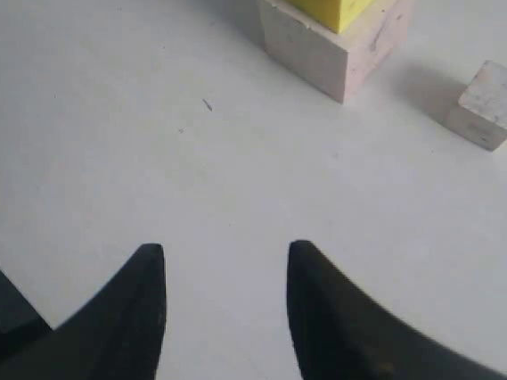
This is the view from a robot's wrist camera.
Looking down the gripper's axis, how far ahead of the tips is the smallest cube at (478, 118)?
0.179 meters more.
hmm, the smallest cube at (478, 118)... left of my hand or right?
From what I can see, right.
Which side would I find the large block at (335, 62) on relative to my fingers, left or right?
My answer: right.
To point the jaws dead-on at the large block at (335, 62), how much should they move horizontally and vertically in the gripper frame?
It's 0.081 meters right and 0.025 meters up in the gripper's frame.
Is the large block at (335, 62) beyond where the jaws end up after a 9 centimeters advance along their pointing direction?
yes
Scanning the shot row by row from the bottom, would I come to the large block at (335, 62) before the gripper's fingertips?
No.
